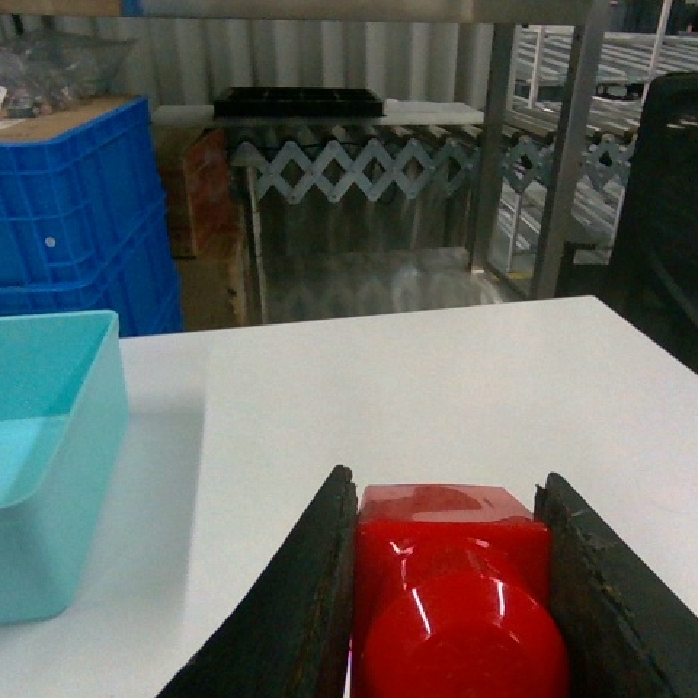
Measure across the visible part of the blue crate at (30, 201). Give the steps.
True span ≈ 15.6 cm
Endpoints: (20, 143), (45, 283)
Apparent span = √((45 − 20)² + (283 − 143)²) = 142 px
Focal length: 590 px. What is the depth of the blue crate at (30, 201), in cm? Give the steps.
Distance from the camera = focal length × true span / apparent span = 590 × 15.6 / 142 = 64.8 cm
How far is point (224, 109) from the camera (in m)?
1.611
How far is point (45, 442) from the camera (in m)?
0.507
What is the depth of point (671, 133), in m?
1.004
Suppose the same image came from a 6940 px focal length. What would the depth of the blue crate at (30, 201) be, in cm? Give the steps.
Distance from the camera = focal length × true span / apparent span = 6940 × 15.6 / 142 = 762.4 cm
